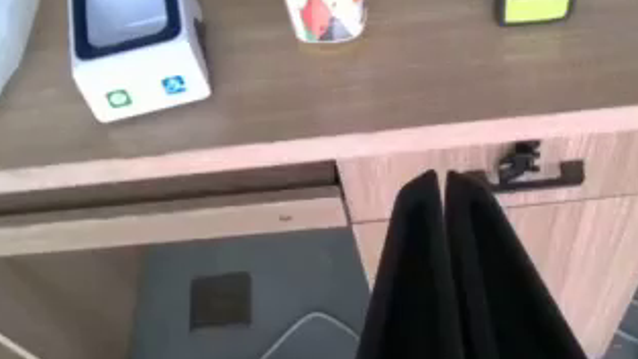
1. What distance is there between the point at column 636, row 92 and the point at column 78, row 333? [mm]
Best guess: 923 millimeters.
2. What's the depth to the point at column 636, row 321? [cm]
119.5 centimeters, roughly.
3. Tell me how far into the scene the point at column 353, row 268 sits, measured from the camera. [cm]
I'd estimate 122.1 centimeters.
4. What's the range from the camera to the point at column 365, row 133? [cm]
The camera is 52.7 centimeters from the point at column 365, row 133.
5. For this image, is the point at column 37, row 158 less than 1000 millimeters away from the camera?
yes
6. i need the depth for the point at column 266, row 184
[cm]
Somewhere near 63.9 centimeters.
